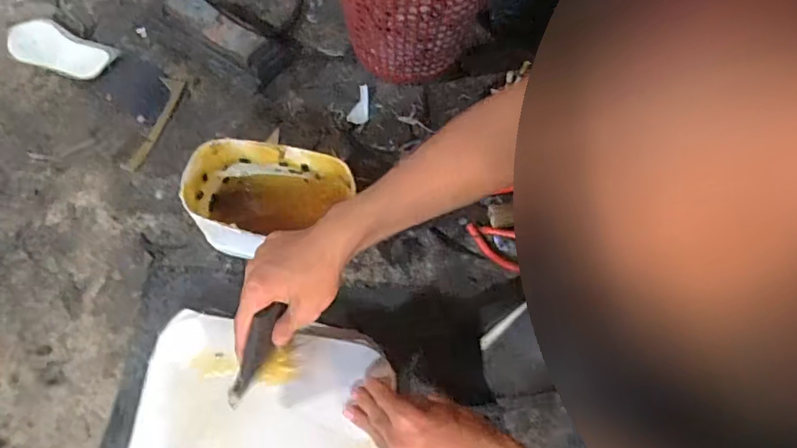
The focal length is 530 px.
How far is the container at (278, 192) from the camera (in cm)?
66.2
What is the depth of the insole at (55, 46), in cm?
90.5
